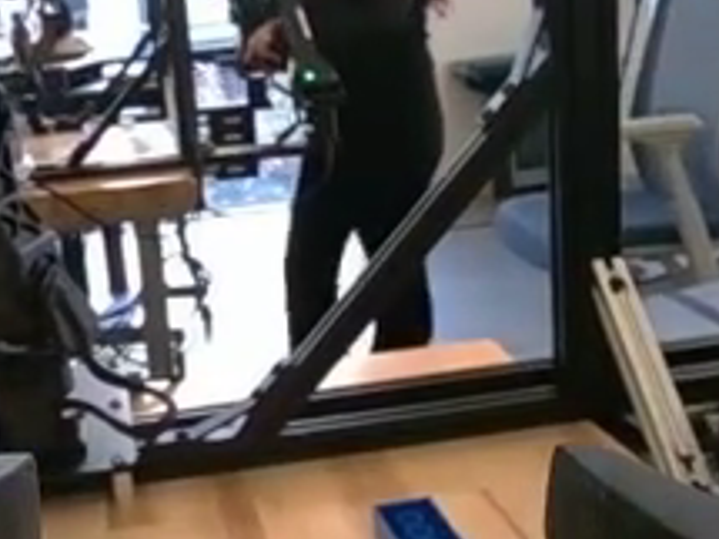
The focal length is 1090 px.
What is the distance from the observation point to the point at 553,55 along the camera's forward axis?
68.5 cm

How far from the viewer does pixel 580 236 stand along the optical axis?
712mm

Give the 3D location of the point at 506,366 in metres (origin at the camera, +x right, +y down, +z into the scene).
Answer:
(0.098, 0.068, 0.778)

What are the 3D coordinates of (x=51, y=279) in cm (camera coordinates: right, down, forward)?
(-18.6, 0.6, 63.3)

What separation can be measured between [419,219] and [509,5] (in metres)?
4.241

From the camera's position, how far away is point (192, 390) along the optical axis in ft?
2.454

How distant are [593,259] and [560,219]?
0.033 m

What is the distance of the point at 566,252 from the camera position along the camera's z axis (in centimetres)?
71.2

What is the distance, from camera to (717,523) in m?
0.089

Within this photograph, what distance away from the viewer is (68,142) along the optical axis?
2.207 m

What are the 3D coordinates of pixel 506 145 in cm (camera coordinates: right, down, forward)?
(8.7, -7.6, 69.4)

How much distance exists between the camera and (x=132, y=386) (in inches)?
27.04

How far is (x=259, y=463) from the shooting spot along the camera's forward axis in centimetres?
68.8

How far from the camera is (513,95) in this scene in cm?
69.4

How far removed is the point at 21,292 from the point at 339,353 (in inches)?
7.90
